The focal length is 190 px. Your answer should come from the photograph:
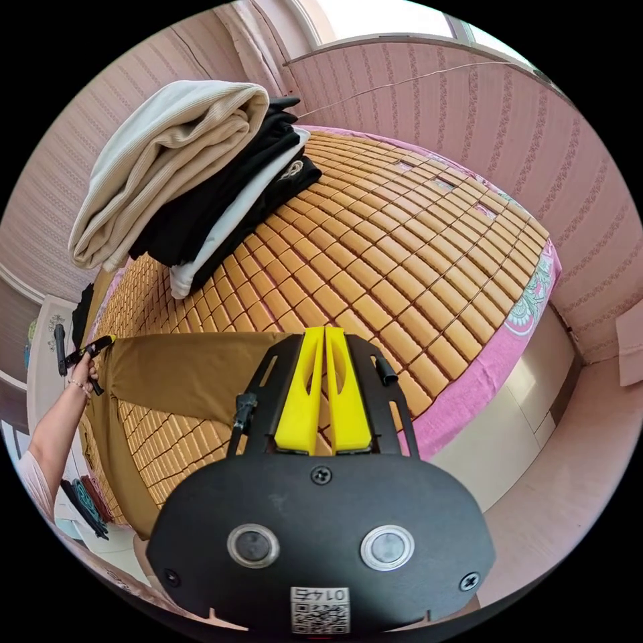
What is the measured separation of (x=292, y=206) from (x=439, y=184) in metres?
0.259

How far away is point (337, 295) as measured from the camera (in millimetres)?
213

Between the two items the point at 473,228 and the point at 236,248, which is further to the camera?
the point at 236,248

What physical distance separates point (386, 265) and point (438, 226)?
0.103m

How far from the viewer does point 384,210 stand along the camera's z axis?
9.19 inches

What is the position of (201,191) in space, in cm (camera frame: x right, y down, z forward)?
(-16.1, -18.0, 18.0)

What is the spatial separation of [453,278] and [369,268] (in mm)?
100

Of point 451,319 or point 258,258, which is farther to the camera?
point 258,258

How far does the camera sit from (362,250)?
0.729ft

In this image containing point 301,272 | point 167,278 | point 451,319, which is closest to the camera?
point 451,319

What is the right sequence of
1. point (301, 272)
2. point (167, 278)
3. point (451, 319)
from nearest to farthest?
point (451, 319), point (301, 272), point (167, 278)

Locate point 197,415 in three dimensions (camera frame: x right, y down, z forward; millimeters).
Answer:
(-180, 126, 217)

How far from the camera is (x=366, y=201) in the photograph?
0.811ft

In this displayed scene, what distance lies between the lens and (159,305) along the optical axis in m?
0.321

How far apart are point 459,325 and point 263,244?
28.9 centimetres

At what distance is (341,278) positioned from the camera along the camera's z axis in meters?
0.218

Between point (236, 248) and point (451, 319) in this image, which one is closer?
point (451, 319)

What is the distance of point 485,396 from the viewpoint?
0.467 ft

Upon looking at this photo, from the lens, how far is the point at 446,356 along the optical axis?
0.161 m

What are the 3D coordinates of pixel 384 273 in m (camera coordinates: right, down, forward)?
(0.070, -0.062, 0.205)

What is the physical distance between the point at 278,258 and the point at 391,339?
18.7cm

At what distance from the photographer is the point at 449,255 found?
0.189m

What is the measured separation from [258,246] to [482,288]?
0.318 metres
